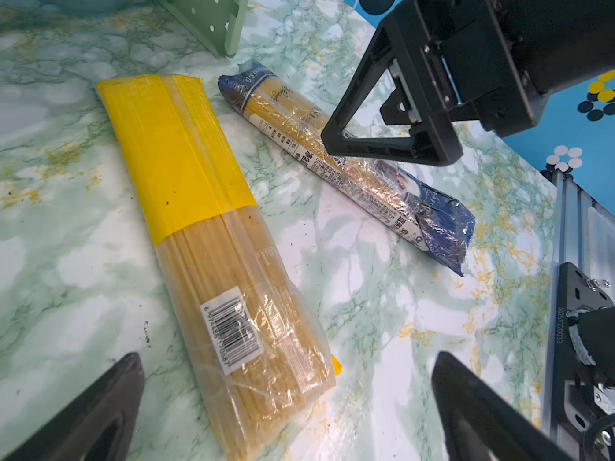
### Tell me whether the yellow-topped bag @ [254, 338] has to head closer to the camera or farther from the camera to reach the white label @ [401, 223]. Return JSON.
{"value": "farther"}

### Compared to the yellow-topped bag @ [254, 338], is the white label down or up on screen? Return JSON.
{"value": "up"}

### Toward which side edge of the image should the white label be moved to line up with the gripper? Return JSON.
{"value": "left"}

### Is the white label to the left or right of the yellow-topped bag @ [254, 338] in the image? Return JSON.
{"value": "right"}

